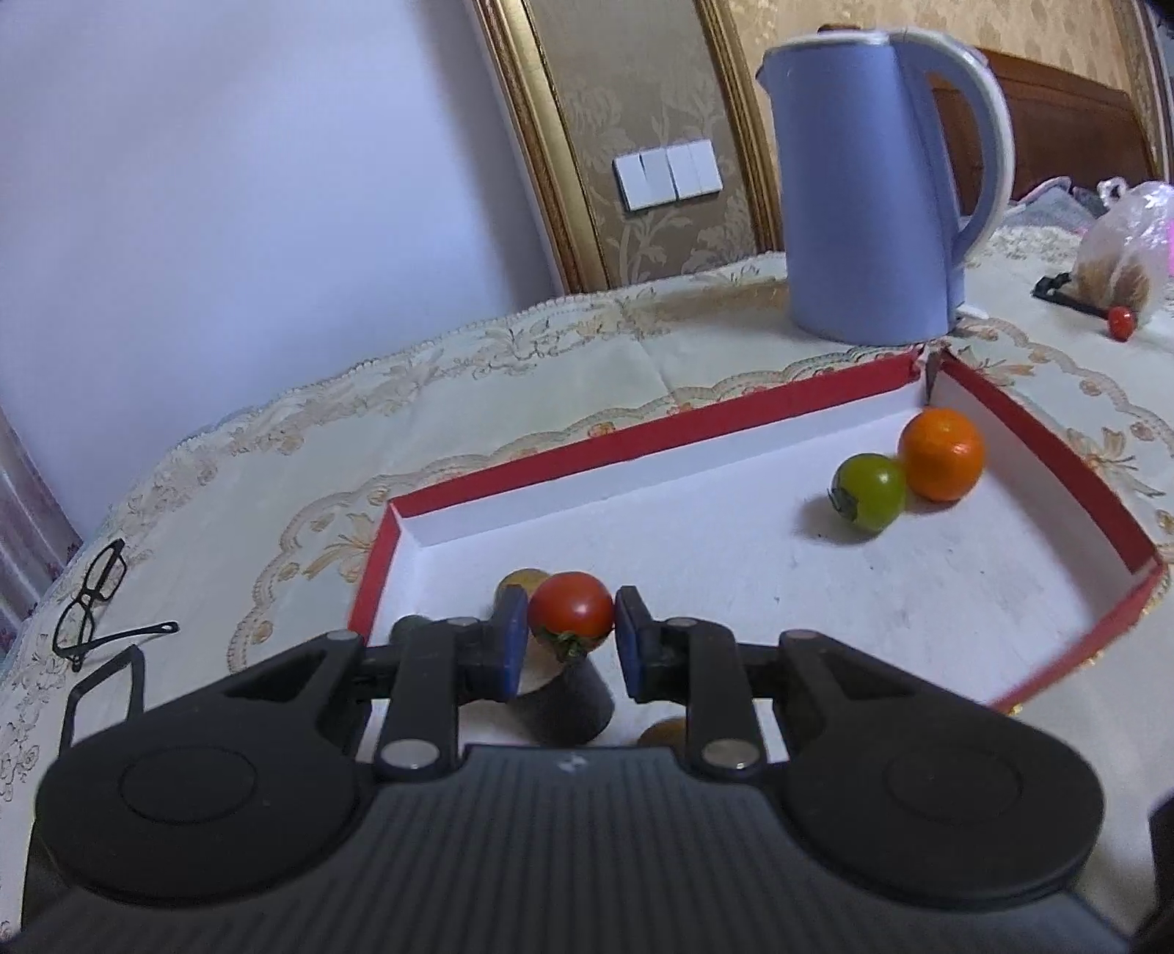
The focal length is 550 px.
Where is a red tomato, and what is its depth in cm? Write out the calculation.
Position in the image: (572, 610)
Endpoints: (541, 584), (602, 641)
Apparent size = √((602 - 541)² + (641 - 584)²) = 83 px
Physical size ≈ 2.2 cm
Distance from the camera = focal length × physical size / apparent size = 550 × 2.2 / 83 = 14.6 cm
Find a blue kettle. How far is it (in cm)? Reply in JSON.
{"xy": [878, 236], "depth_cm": 30.7}
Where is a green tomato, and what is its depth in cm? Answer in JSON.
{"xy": [866, 494], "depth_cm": 19.9}
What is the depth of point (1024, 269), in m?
0.400
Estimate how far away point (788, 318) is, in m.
0.427
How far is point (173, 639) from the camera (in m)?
0.281
